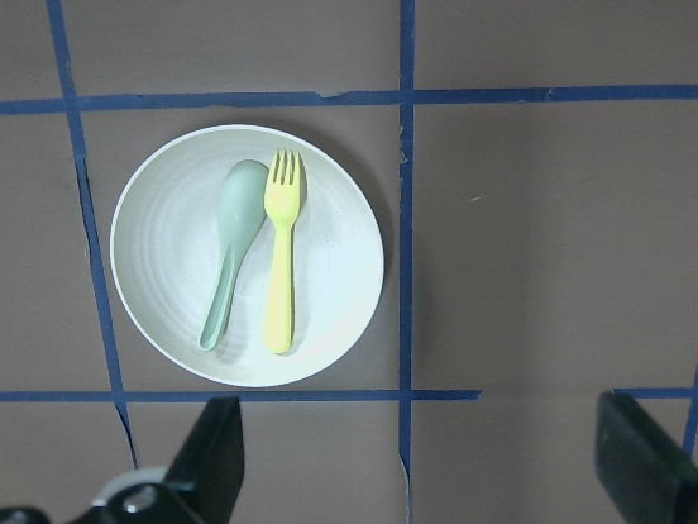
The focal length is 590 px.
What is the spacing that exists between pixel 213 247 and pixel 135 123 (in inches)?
4.12

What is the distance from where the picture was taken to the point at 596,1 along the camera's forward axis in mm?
387

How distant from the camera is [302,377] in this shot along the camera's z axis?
1.506 feet

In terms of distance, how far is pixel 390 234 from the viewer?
0.448m

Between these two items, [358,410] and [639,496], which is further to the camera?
[358,410]

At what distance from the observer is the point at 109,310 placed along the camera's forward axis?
48.0 centimetres

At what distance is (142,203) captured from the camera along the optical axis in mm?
431

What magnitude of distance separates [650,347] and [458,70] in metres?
0.265

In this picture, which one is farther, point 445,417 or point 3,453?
point 3,453

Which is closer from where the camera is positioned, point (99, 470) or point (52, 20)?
point (52, 20)

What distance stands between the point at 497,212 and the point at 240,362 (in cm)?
23.1

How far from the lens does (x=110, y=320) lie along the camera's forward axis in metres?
0.483

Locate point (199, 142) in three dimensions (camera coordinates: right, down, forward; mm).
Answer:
(-103, -82, 412)

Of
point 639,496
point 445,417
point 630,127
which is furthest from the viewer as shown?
point 445,417

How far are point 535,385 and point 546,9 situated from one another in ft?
0.931

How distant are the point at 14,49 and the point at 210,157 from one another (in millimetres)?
153

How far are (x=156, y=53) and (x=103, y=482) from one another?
0.366 meters

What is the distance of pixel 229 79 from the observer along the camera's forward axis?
1.374ft

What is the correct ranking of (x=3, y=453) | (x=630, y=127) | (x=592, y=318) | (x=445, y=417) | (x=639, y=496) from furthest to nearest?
1. (x=3, y=453)
2. (x=445, y=417)
3. (x=592, y=318)
4. (x=630, y=127)
5. (x=639, y=496)

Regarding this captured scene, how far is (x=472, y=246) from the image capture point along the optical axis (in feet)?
1.459

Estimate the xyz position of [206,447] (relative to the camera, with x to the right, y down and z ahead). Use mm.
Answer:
(-28, 37, 119)

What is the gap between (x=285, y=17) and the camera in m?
0.403

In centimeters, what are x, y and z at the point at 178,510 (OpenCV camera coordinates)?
(-2.8, 4.1, 9.9)
